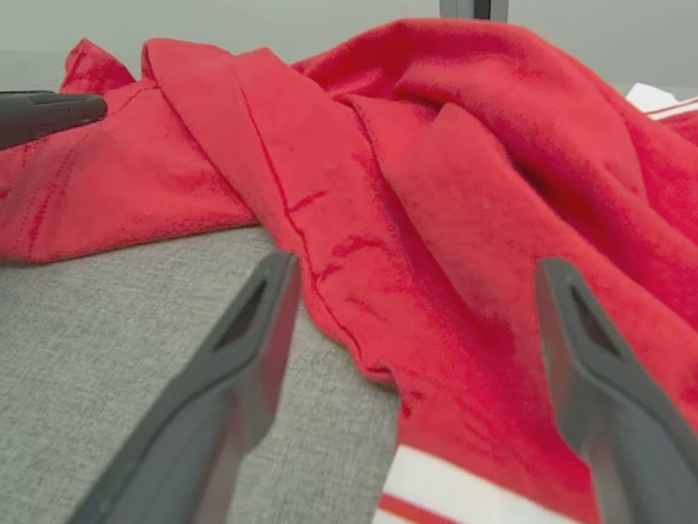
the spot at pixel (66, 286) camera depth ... 0.218 m
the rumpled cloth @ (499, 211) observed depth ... 0.152 m
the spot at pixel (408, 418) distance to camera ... 0.145 m
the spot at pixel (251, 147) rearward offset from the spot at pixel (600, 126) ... 0.070 m
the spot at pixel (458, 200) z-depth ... 0.161 m
